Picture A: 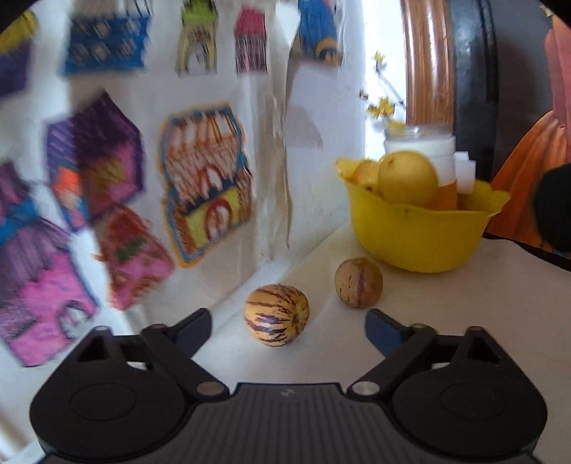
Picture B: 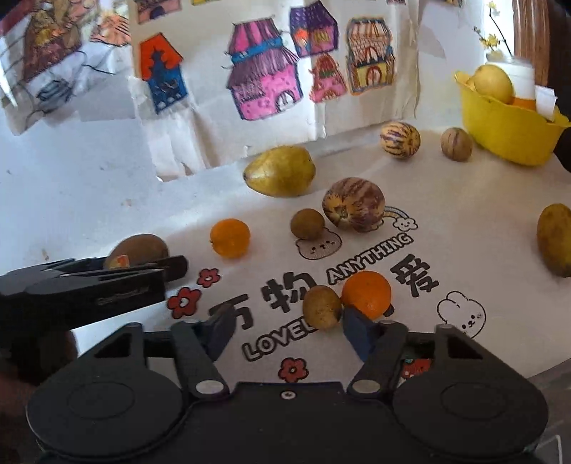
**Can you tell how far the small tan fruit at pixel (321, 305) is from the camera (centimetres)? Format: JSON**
{"result_cm": 16.2}

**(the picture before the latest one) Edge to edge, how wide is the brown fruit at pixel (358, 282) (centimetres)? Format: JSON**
{"result_cm": 4.7}

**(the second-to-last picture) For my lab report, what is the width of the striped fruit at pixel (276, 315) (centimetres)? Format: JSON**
{"result_cm": 5.3}

